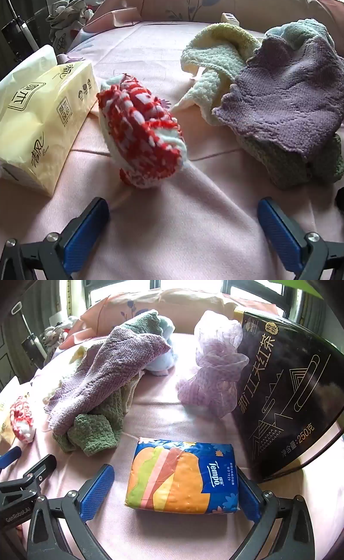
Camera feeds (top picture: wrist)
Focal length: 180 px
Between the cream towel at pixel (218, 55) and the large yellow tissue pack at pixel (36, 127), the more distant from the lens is the cream towel.
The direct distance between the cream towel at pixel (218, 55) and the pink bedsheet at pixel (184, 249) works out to 16.0 centimetres.
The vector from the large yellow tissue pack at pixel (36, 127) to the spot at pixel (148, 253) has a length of 10.6 centimetres.
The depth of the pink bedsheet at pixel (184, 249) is 8.5 centimetres.
